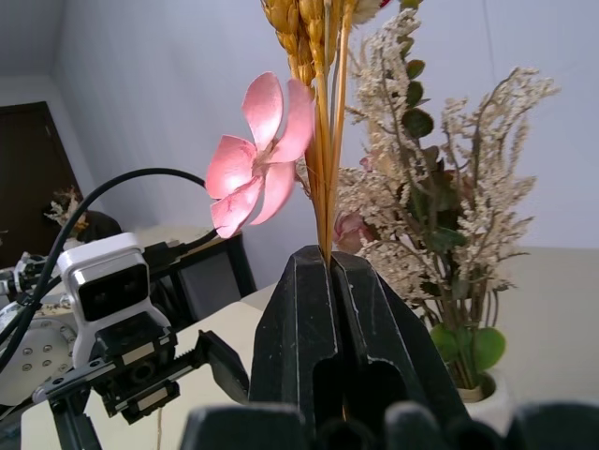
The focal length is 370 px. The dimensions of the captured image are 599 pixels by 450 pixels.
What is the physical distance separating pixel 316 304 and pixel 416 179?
0.508 feet

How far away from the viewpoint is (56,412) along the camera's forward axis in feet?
0.653

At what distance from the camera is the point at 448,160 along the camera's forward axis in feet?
0.710

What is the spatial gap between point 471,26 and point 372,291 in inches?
26.25

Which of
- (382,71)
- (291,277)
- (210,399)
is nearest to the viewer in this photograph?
(291,277)

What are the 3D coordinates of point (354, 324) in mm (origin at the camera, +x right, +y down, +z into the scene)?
(11, 18, 66)

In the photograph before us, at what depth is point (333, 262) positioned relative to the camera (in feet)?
0.290

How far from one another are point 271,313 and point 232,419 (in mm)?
27

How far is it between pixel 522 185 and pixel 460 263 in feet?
0.179

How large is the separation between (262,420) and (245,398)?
20.5 centimetres

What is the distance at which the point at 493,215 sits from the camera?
0.181m

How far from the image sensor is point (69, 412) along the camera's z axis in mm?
197

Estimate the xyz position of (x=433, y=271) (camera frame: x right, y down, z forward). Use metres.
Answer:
(0.080, 0.027, 0.212)

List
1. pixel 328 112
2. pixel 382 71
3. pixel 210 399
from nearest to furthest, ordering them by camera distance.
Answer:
pixel 328 112 → pixel 382 71 → pixel 210 399

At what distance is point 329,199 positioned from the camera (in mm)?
95

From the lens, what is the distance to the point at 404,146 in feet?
0.657

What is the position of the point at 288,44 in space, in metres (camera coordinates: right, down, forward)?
(-0.002, -0.048, 0.099)

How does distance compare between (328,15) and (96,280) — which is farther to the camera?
(96,280)

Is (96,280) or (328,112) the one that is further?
(96,280)

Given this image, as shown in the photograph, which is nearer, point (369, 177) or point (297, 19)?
point (297, 19)

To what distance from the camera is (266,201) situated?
9.1 centimetres

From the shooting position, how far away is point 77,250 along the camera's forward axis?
23.5cm

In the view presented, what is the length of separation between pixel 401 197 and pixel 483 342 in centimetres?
10.2
